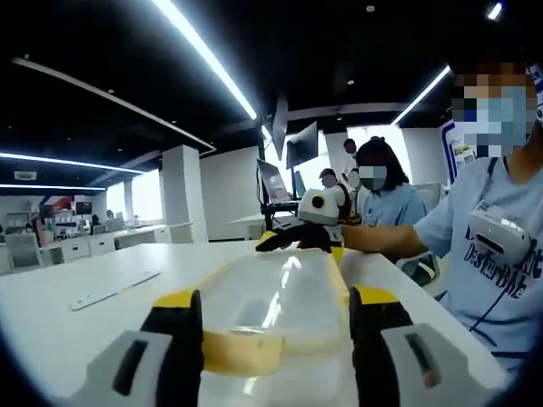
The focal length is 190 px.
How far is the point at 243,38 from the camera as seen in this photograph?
5.547 feet

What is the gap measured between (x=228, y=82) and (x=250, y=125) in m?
1.919

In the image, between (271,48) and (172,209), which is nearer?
(271,48)

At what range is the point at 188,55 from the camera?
176.0 cm

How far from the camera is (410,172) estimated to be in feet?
13.193

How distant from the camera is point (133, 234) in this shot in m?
2.311

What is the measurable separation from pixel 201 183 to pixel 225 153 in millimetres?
1066

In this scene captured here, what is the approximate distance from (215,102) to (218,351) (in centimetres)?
366.1

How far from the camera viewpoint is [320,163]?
4735 mm

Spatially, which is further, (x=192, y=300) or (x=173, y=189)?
(x=173, y=189)

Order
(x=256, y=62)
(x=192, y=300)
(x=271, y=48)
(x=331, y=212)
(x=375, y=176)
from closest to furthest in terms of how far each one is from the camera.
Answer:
(x=192, y=300) → (x=331, y=212) → (x=375, y=176) → (x=271, y=48) → (x=256, y=62)

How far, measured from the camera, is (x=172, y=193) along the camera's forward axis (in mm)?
4138

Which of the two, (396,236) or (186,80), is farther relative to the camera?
(186,80)

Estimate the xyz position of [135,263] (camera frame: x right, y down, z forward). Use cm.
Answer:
(-47.7, 21.3, 52.2)

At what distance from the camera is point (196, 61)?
191.3cm

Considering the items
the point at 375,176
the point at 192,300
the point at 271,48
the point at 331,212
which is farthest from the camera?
the point at 271,48

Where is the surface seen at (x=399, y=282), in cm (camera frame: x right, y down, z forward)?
(20.2, 12.7, 23.4)

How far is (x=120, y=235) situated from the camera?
207.0 cm

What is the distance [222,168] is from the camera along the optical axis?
4.966 m

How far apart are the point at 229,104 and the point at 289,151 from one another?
6.727 ft

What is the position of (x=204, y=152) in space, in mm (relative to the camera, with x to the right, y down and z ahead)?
(-1853, -1418, 4945)

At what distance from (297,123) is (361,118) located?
171.8 cm

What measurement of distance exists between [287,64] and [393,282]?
3.046m
